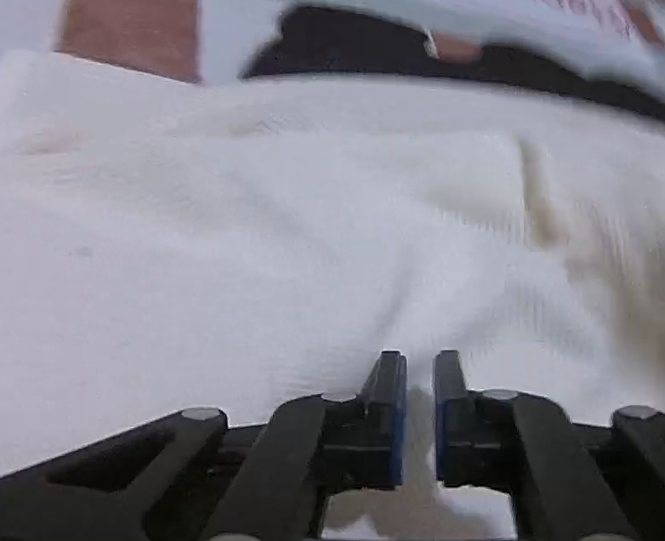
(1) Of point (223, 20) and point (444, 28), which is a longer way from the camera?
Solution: point (444, 28)
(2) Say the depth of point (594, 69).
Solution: about 41.0 cm
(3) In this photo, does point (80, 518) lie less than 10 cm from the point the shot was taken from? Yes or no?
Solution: yes
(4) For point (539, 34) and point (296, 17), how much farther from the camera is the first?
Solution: about 8.6 cm
